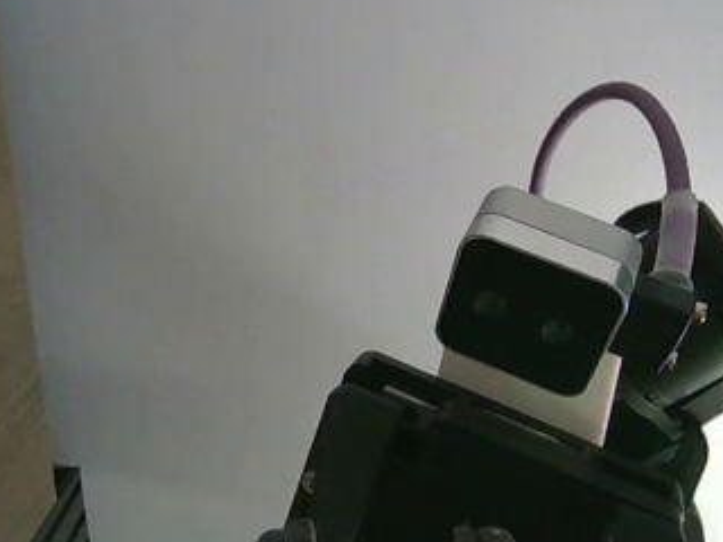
[request] How far off is pixel (x=511, y=102) from whoever took this picture?
A) 44.8cm
B) 26.0cm
C) 77.2cm
[reply] C)
[request] For this image, determine the depth of pixel (x=432, y=138).
A) 37.5cm
B) 77.4cm
C) 159.5cm
D) 18.2cm
[reply] B)
[request] Distance from camera: which is greater, pixel (x=254, y=299) or pixel (x=380, y=506)?
A) pixel (x=254, y=299)
B) pixel (x=380, y=506)
[reply] A)
[request] How far does pixel (x=710, y=400) sit from pixel (x=511, y=102)?
A) 49.6cm
B) 78.9cm
[reply] A)
[request] Roughly how far is pixel (x=254, y=299) from pixel (x=602, y=226) in the actual scene?
A) 105.8cm
B) 59.5cm
C) 188.2cm
D) 334.8cm
[reply] B)
[request] What distance is there between pixel (x=432, y=138) and pixel (x=514, y=502)?
A) 451.6cm
B) 57.1cm
C) 226.6cm
D) 113.7cm
[reply] B)
